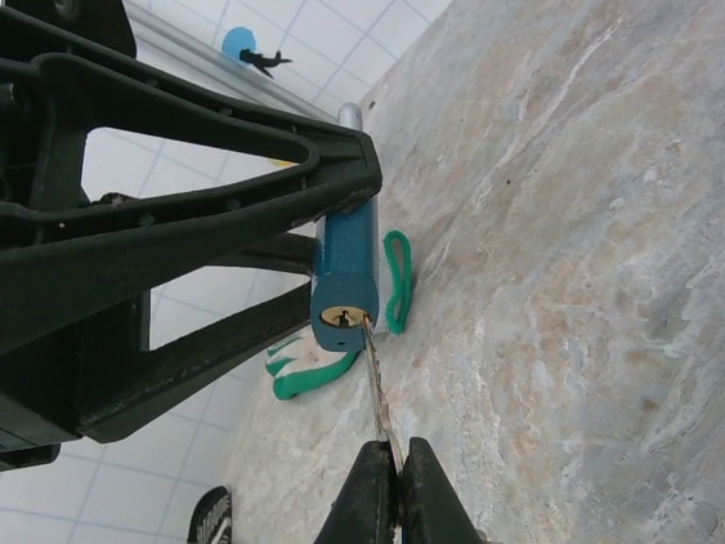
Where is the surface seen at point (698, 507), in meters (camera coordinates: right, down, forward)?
(0.091, 0.063, 0.128)

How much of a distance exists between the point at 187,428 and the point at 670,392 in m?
0.60

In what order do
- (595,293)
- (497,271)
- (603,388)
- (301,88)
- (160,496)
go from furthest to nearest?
(301,88) > (160,496) > (497,271) > (595,293) > (603,388)

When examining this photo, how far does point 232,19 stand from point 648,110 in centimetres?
59.5

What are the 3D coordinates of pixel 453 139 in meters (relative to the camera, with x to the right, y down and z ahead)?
(0.065, -0.094, 0.359)

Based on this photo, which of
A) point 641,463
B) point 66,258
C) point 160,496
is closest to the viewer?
point 66,258

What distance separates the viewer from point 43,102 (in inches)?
3.81

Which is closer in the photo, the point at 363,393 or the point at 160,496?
the point at 363,393

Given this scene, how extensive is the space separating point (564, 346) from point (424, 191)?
0.20 meters

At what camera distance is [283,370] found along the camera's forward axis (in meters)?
0.43

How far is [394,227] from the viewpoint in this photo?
39.5cm

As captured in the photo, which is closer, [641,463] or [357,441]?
[641,463]

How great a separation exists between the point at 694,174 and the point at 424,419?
0.538ft

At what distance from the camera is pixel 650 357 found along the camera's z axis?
0.16 metres

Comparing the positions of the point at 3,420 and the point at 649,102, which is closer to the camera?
the point at 3,420

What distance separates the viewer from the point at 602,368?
174mm

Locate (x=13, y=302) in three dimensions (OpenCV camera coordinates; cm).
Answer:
(-5.2, 0.5, 7.7)

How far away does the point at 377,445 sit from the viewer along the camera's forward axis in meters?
0.09

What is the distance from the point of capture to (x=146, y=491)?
0.60 m

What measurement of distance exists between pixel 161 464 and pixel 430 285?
47.7 centimetres

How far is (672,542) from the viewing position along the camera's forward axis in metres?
0.13

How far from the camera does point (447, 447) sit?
0.763 ft

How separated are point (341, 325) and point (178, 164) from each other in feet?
2.13
